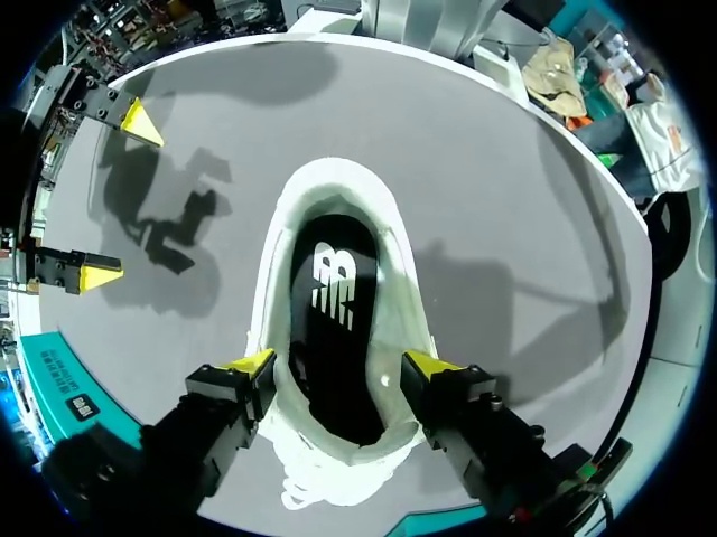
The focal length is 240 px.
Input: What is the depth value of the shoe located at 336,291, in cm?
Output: 16.1cm
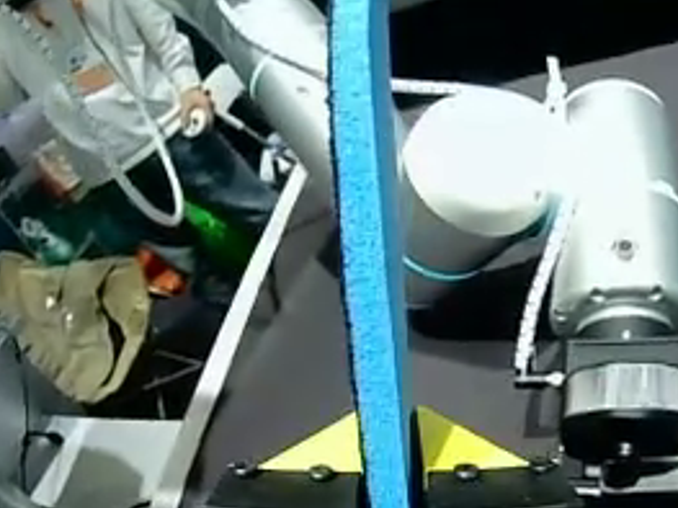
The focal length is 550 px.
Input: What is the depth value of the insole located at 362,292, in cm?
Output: 8.7cm
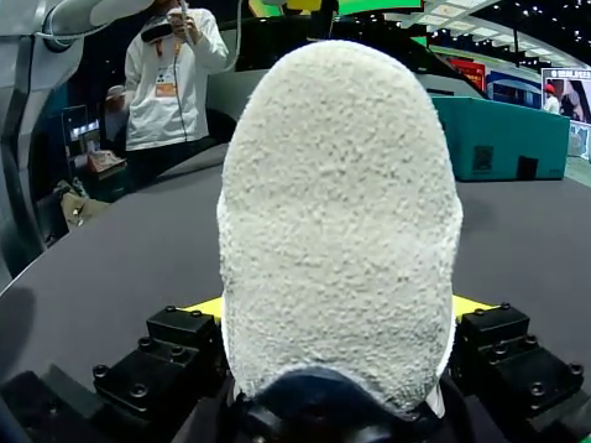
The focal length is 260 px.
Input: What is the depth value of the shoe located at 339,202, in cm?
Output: 5.5cm
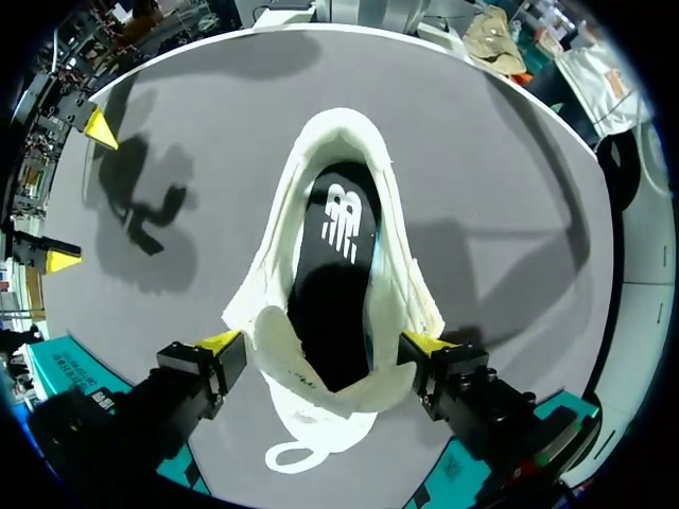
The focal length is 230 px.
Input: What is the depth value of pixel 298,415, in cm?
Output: 15.3cm
